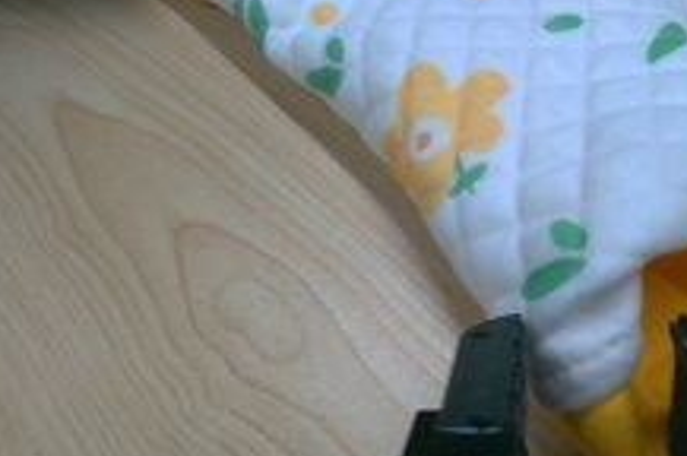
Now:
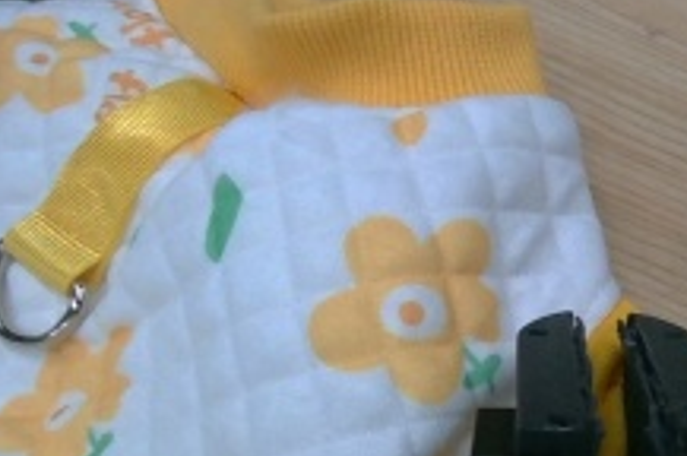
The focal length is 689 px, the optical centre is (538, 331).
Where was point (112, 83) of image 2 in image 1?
out of view
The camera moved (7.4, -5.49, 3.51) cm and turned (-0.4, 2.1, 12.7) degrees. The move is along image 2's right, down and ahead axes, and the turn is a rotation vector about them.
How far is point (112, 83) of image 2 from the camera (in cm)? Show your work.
Same point in image 1: out of view, so can't triangulate
Depth by eye ≈ 13.3 cm
